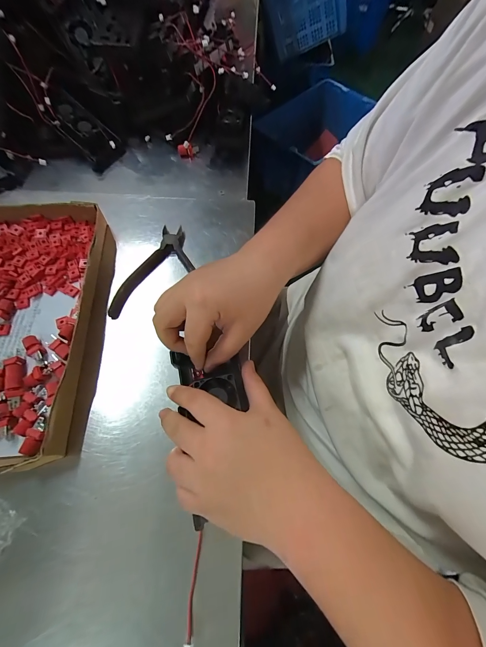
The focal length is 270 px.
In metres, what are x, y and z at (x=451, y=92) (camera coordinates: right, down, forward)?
(0.148, -0.164, 0.193)

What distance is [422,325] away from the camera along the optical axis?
206mm

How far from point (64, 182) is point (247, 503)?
0.513 metres

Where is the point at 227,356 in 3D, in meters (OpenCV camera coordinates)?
(-0.015, 0.032, 0.261)

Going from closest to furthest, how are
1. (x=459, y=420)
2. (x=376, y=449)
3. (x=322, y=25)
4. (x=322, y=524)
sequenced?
(x=459, y=420) → (x=322, y=524) → (x=376, y=449) → (x=322, y=25)

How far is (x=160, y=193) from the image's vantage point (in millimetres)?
427

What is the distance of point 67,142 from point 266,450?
0.540 meters

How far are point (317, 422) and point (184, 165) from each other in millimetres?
452

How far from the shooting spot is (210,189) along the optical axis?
0.422 metres

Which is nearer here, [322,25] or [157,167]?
[157,167]

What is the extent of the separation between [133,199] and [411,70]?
36.6 centimetres

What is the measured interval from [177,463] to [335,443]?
17.6 cm

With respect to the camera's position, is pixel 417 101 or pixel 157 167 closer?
pixel 417 101

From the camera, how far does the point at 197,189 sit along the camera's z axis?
423mm

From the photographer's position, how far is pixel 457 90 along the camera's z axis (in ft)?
0.622

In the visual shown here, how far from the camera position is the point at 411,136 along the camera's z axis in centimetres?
22.3

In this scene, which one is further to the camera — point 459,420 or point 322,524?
point 322,524

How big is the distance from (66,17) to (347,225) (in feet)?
1.824

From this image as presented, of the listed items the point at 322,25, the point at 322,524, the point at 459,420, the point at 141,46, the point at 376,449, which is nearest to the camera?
the point at 459,420

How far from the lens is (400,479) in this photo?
24.0 cm

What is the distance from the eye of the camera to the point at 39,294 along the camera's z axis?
336 mm

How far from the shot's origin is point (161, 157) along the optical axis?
47.2 centimetres

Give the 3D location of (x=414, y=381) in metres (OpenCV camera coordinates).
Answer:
(0.132, 0.045, 0.210)
